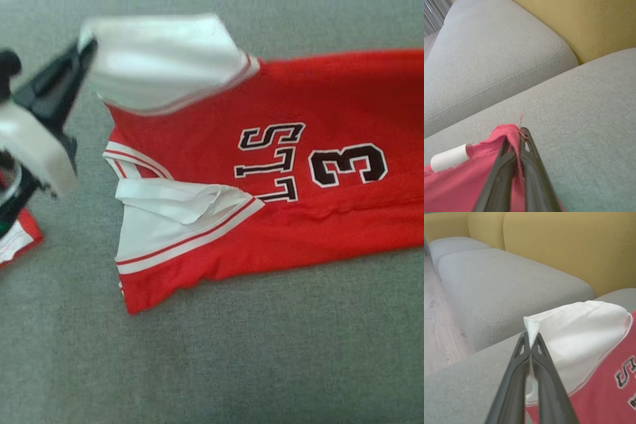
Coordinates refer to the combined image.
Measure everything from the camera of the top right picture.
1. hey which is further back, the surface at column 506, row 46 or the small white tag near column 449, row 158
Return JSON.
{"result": "surface at column 506, row 46"}
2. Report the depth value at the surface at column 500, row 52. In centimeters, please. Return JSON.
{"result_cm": 45.4}
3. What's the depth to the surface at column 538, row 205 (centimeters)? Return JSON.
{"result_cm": 5.3}
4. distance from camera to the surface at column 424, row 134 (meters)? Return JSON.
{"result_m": 0.410}
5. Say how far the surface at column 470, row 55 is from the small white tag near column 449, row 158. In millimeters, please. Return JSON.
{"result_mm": 477}
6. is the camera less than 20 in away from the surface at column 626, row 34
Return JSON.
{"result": true}
